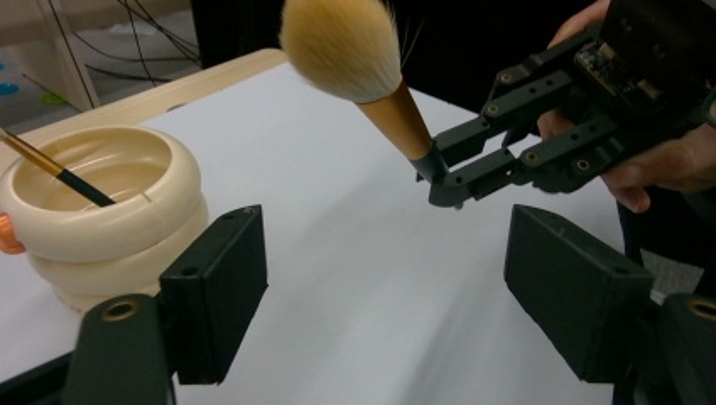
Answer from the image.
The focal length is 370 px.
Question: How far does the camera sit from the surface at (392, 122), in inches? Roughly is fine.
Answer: Estimated at 5 in.

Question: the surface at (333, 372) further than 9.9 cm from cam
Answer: Yes.

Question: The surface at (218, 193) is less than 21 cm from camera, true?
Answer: No.

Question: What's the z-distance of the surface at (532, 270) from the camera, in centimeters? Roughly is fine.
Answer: Maybe 10 cm.

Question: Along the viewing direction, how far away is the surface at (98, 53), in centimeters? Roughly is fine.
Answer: Estimated at 177 cm.

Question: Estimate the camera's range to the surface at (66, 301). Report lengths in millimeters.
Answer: About 231 mm.

